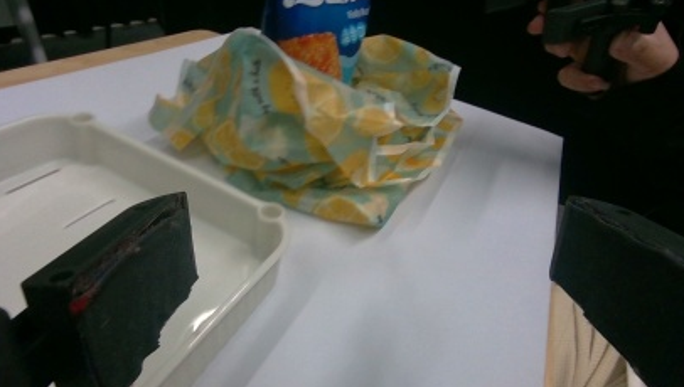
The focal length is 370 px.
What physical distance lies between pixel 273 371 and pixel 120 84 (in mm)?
356

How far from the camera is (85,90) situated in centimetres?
36.8

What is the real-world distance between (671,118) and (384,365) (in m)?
0.350

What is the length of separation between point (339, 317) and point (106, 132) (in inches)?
8.00

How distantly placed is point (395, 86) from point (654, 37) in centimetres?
22.5

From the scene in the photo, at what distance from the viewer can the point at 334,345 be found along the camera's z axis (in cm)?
20.0

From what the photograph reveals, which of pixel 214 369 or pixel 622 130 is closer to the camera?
pixel 214 369

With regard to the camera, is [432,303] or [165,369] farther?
[432,303]

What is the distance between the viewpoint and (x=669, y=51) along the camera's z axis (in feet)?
1.002

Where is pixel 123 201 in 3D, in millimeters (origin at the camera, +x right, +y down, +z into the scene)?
(-152, 5, 253)

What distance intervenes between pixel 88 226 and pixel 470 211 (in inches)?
11.34

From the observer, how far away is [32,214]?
231mm

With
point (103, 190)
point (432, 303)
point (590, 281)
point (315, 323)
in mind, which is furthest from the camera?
point (103, 190)

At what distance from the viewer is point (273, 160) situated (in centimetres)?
25.7

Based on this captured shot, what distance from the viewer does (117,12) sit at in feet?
7.123

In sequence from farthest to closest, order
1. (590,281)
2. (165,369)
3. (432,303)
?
(432,303) → (165,369) → (590,281)

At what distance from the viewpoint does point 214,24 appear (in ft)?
4.732

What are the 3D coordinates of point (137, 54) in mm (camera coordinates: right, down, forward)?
(-286, -194, 506)

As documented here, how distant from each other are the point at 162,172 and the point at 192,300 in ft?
0.303

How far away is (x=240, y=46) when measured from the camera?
223 mm

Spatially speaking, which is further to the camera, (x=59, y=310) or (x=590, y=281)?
(x=590, y=281)

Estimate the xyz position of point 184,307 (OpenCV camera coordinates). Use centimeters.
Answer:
(-8.8, 6.4, 20.2)

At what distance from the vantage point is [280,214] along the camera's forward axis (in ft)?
0.725
